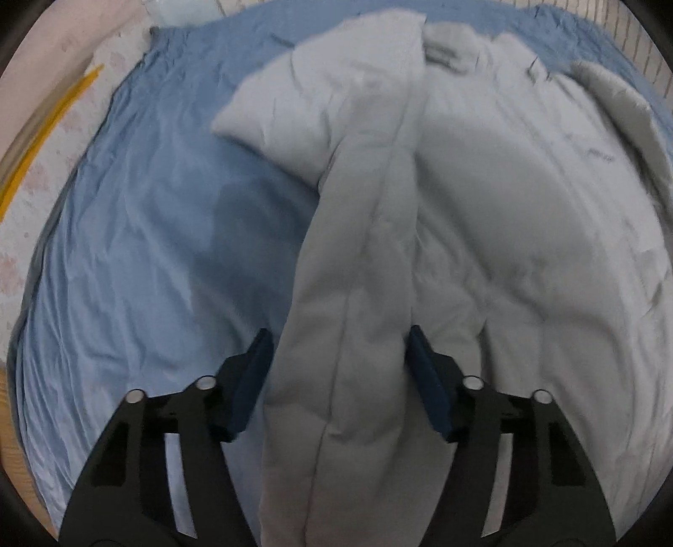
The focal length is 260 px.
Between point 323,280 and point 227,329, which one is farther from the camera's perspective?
point 227,329

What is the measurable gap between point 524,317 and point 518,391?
0.04 m

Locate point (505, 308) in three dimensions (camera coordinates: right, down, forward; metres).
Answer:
(0.093, 0.023, 0.120)

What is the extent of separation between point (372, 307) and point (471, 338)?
6.1 cm

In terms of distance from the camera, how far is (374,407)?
0.09 metres

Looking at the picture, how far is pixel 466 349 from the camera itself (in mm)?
115

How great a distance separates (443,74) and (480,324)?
0.742ft

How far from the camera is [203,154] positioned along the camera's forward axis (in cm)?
23.5

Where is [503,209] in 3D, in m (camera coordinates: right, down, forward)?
(0.101, -0.035, 0.131)

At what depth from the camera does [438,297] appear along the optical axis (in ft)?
0.40

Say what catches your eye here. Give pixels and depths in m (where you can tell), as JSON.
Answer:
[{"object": "blue bedsheet", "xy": [147, 236], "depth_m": 0.207}, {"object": "large pale grey padded jacket", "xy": [484, 219]}]

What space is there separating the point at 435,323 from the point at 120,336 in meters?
0.26

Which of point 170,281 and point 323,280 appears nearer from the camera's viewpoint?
point 323,280

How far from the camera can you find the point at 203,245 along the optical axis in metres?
0.19

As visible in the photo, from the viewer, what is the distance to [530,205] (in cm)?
12.9

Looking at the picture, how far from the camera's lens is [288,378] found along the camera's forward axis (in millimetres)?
93

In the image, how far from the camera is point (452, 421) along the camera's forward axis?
0.06 metres
